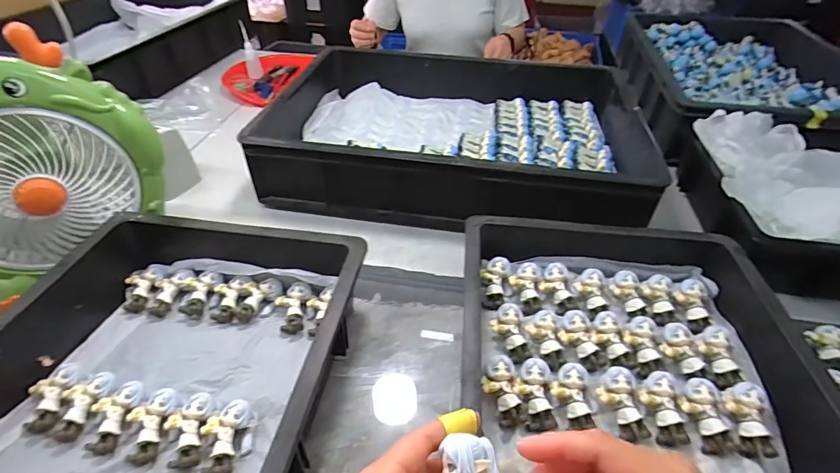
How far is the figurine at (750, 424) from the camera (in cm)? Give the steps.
Opposite edges: (739, 382), (767, 458)
Physical size ≈ 7.4 cm
Size in the image = √((767 − 739)² + (458 − 382)²) = 81 px
Focal length ≈ 420 px
Distance from the camera = focal length × physical size / size in the image = 420 × 7.4 / 81 = 38.4 cm
